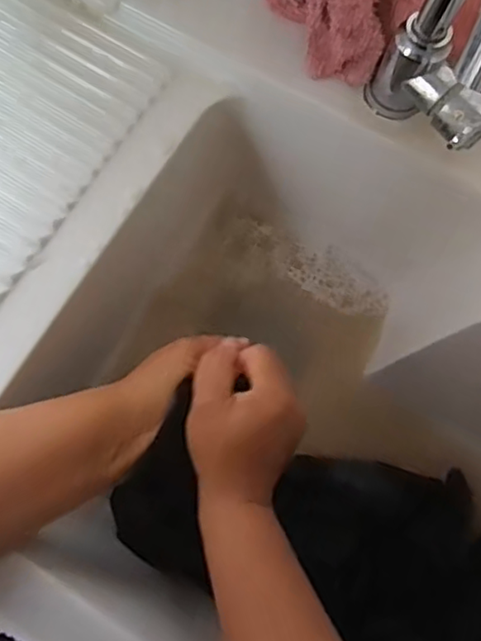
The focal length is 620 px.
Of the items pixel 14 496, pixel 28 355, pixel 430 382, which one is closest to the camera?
pixel 14 496

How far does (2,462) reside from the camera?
379mm

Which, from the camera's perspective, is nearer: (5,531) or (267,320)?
(5,531)

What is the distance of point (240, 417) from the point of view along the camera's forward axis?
420mm

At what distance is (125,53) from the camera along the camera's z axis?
50.2 cm

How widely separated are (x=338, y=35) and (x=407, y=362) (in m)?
0.28

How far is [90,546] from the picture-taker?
1.720ft

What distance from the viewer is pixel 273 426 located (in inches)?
16.63

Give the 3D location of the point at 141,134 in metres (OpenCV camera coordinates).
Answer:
(-0.081, -0.153, 0.486)

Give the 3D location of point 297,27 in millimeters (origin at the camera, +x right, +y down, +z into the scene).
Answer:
(49, -248, 492)

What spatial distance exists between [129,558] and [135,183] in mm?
293

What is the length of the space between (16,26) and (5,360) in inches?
11.29

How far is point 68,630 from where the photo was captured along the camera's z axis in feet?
1.48

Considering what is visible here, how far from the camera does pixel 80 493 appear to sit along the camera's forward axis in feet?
1.35

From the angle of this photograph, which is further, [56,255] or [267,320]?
[267,320]

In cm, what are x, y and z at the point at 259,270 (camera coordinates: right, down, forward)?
(1.8, -5.3, 62.4)

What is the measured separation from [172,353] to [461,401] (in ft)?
0.93

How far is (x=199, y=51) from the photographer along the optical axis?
1.619 feet

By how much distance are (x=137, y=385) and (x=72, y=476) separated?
6.8 centimetres

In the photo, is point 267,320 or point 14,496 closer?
point 14,496

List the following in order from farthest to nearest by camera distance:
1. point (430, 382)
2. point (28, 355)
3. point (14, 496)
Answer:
point (430, 382) → point (28, 355) → point (14, 496)

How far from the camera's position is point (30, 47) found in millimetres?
493

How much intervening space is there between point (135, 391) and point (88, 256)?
110 millimetres
